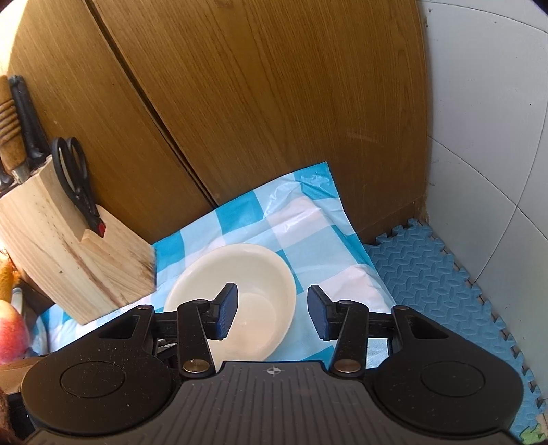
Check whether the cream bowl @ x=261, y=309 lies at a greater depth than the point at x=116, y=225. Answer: no
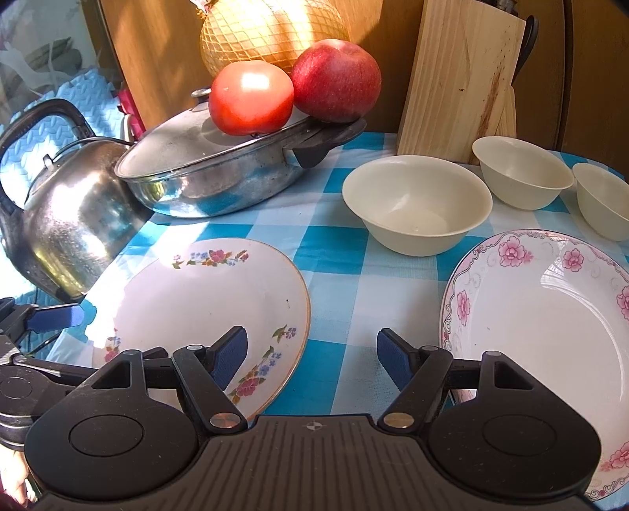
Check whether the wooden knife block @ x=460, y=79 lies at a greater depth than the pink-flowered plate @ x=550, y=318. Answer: yes
